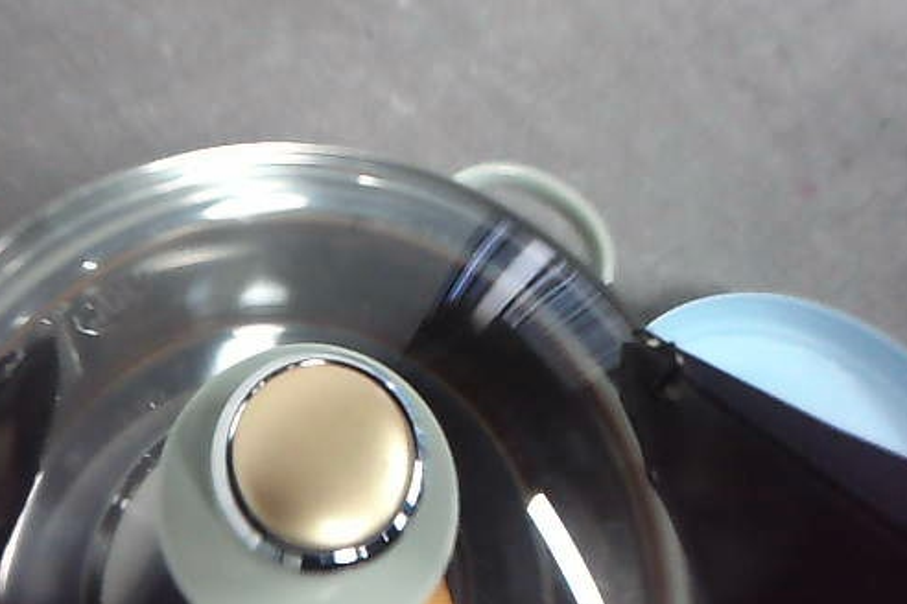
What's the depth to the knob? 179 mm
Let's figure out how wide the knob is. 39 mm
